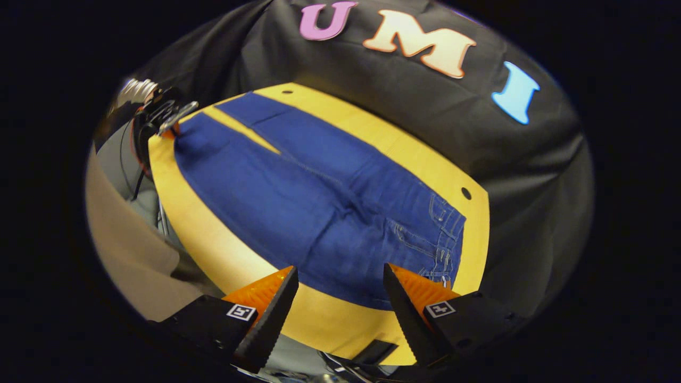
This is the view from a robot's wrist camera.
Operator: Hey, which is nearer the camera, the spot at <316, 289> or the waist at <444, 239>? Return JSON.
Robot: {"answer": "spot at <316, 289>"}
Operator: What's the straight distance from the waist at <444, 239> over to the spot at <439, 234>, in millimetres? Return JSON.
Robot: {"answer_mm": 20}
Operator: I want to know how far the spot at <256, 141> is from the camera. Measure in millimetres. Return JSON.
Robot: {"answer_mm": 358}
